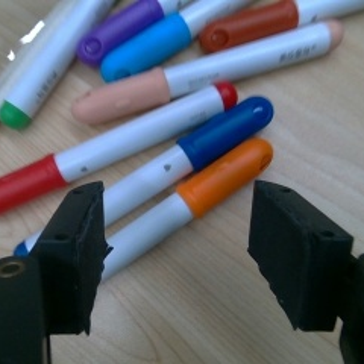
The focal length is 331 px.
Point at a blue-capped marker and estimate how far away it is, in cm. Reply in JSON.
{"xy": [193, 152], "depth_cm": 14.6}
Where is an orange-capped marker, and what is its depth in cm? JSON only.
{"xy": [193, 194], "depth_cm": 14.3}
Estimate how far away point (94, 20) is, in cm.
17.0
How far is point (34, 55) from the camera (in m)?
0.17
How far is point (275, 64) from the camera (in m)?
0.16
